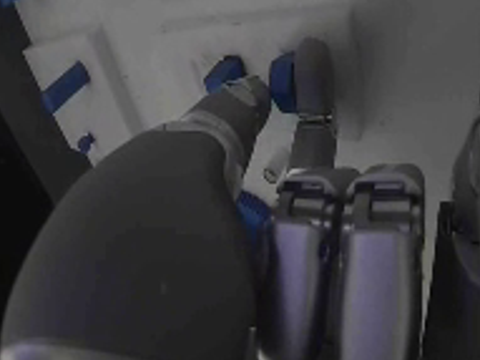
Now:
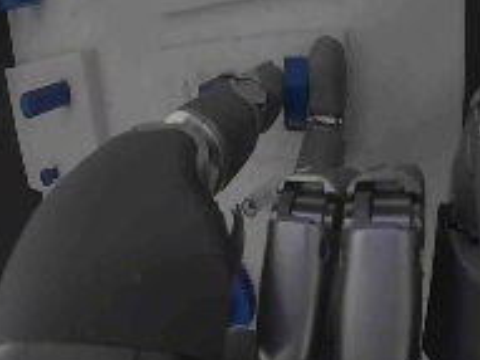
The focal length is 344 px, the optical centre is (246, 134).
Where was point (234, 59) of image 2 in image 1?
[237, 41]
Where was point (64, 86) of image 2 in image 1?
[80, 68]
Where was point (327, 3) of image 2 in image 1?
out of view
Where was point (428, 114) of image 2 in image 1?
[445, 92]
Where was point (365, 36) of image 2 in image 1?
[374, 13]
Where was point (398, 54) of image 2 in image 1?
[411, 32]
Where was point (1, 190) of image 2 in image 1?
[45, 144]
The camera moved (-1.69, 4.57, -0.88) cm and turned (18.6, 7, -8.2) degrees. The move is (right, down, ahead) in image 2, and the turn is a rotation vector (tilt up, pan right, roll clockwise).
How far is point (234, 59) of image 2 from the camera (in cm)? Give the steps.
Same point in image 1: (237, 41)
Lens distortion: too large to triangulate
Depth by eye ≈ 17.1 cm
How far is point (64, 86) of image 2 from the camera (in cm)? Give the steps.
Same point in image 1: (80, 68)
Lens distortion: too large to triangulate
Depth by eye ≈ 24.0 cm
